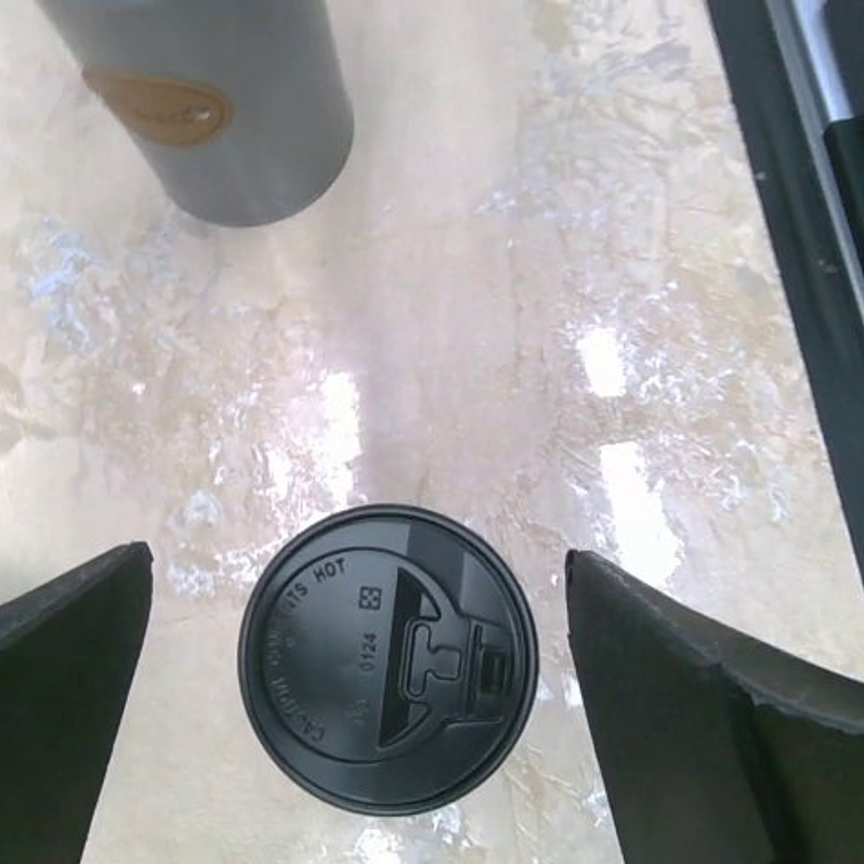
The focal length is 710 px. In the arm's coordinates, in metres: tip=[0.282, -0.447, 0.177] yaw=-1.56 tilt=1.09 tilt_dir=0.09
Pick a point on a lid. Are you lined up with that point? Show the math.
Lid: pixel (389, 655)
Where the gripper would land, going straight down: (393, 577)
Error right in the image ≈ -0.001 m
Error up in the image ≈ -0.022 m
Image right, in the arm's axes = (cos(yaw), sin(yaw)) = (cos(-1.56), sin(-1.56)) = (0.011, -1.000)
Image up, in the arm's axes = (-sin(yaw), cos(yaw)) = (1.000, 0.011)
Move = error right · image right + error up · image up = -0.001 · (0.011, -1.000) + (-0.022) · (1.000, 0.011) = (-0.022, 0.001) m
Target = tip + move = (0.282, -0.447) + (-0.022, 0.001) = (0.260, -0.446) m
Distance to move = √((-0.022)² + 0.001²) = 0.022 m
Lined up (within 0.02 m)? 0.022 ≥ 0.02, so no
